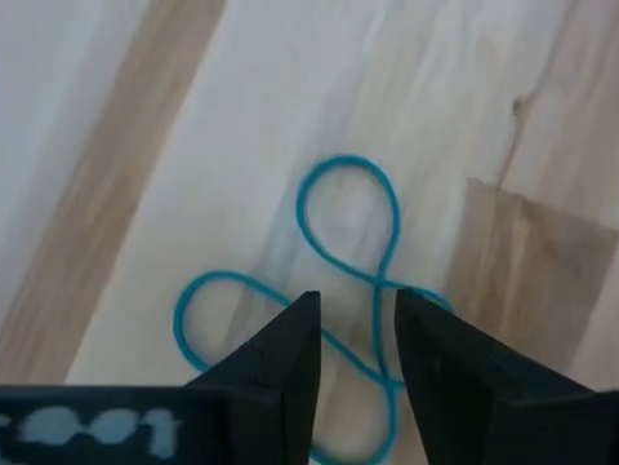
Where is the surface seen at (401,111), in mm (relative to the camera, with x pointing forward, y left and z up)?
(119, -26, 35)

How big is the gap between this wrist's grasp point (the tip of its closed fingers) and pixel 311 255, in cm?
2.2

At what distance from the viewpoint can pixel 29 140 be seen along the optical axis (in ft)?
0.484

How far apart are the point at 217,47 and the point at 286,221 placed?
0.062m

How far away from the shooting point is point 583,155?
10.6 centimetres

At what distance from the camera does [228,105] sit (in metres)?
0.132

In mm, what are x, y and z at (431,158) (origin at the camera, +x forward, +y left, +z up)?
(115, -34, 21)

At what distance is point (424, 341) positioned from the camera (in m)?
0.082

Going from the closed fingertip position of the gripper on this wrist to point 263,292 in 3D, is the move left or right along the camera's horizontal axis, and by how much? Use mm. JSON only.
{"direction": "left", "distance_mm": 27}

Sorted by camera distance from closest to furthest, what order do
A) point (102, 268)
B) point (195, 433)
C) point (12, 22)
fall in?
point (195, 433) → point (102, 268) → point (12, 22)

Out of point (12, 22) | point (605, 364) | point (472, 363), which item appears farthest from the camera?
point (12, 22)

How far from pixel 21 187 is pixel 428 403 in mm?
147

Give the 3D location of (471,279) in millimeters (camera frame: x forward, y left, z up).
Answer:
(109, -43, -12)

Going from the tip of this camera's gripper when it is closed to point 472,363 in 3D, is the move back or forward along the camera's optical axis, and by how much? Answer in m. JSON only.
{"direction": "back", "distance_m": 0.043}

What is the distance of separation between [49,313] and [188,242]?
0.053m

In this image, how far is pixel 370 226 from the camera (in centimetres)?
11.7

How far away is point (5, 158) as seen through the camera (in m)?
0.149

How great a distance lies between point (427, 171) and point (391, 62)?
34mm

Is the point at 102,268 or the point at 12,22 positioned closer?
the point at 102,268

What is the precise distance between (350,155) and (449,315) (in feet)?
0.180

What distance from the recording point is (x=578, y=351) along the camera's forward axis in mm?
101

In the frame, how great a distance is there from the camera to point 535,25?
0.113 m

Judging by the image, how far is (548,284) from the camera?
0.343 ft

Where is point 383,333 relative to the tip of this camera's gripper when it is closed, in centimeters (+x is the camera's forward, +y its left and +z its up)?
(0.4, -0.6, -0.7)

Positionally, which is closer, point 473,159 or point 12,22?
point 473,159

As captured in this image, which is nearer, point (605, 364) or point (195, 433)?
point (195, 433)

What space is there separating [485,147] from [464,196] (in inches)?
0.58
